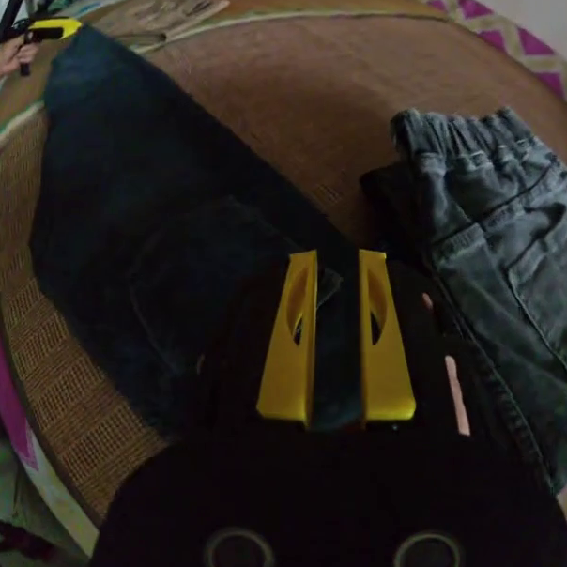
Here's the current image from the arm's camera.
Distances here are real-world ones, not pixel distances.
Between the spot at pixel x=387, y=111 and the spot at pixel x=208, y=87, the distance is 13.2 inches.
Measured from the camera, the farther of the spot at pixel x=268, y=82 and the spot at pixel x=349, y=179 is the spot at pixel x=268, y=82.
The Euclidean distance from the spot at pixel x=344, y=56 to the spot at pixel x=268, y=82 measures 9.3 inches.
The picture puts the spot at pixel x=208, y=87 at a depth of 15.6 inches.
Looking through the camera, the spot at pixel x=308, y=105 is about 15.2 inches away.
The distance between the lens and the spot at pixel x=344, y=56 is 18.4 inches.
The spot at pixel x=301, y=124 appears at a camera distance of 14.4 inches.
